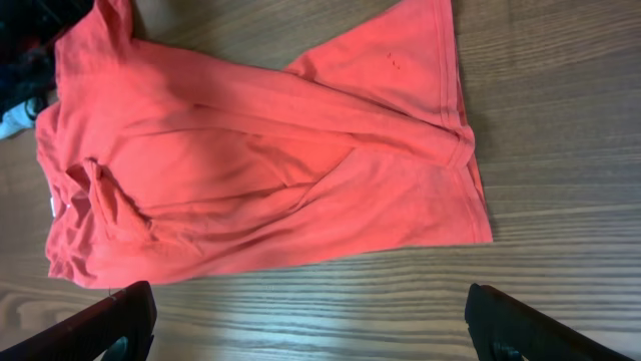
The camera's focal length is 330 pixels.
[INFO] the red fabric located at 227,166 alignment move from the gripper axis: 115 millimeters left / 84 millimeters down
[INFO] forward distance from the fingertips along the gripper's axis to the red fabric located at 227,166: 307 millimeters
